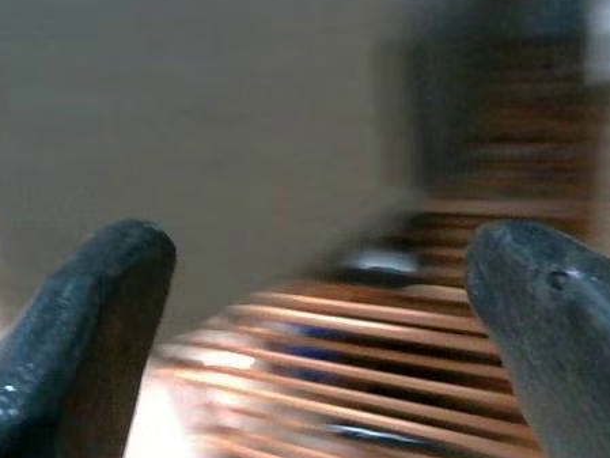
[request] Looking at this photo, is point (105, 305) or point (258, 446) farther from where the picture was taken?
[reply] Point (258, 446)
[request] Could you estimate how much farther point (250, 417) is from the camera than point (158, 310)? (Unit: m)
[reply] 0.77 m
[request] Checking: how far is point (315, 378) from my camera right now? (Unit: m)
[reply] 0.84 m
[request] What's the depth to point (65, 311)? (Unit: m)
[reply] 0.06 m
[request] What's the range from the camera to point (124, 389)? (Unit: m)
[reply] 0.08 m
